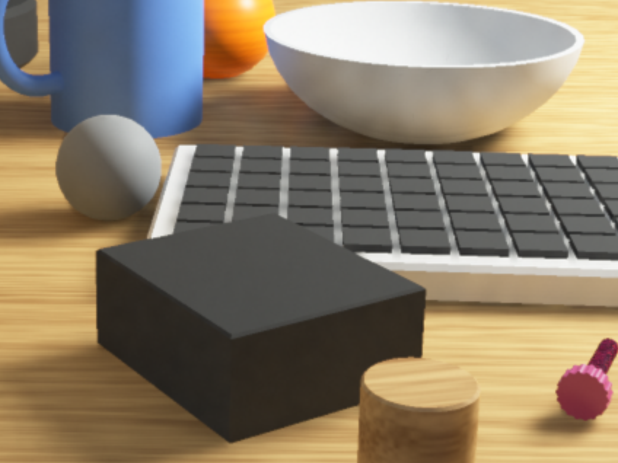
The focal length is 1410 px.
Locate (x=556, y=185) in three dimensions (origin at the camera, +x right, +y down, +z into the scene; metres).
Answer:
(0.092, -0.017, 0.534)

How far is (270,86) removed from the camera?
73.4 cm

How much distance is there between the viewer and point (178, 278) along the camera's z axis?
39.6 centimetres

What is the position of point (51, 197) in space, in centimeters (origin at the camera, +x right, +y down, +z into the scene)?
(-10.2, -1.3, 55.5)

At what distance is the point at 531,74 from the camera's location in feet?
1.982

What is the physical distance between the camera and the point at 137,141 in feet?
1.692

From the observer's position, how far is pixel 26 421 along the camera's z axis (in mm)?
379

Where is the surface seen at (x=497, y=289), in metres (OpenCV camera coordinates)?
(0.061, 0.018, 0.463)

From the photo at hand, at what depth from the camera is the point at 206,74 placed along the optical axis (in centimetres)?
73.4

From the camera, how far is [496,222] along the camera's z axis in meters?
0.493

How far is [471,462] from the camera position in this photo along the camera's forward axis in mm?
324

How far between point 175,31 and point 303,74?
62 mm

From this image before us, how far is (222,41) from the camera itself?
0.715m
